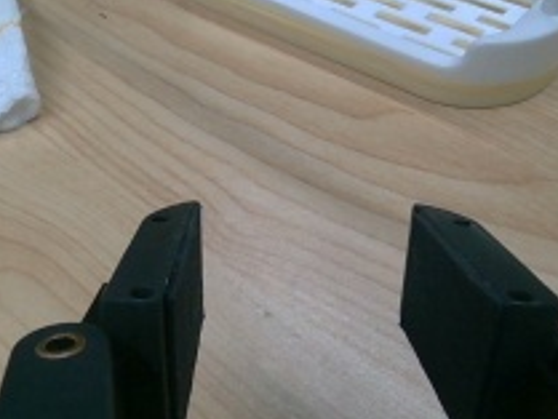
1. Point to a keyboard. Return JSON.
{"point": null}
2. Can you measure the rack at 380,1 to pixel 372,401, in inches? Return JSON.
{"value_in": 6.1}
3. What distance separates pixel 527,252 from the camera, in inches? Return JSON.
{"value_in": 6.3}
4. Which one is deeper in the image, pixel 489,409 or pixel 41,108? Return JSON.
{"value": "pixel 41,108"}
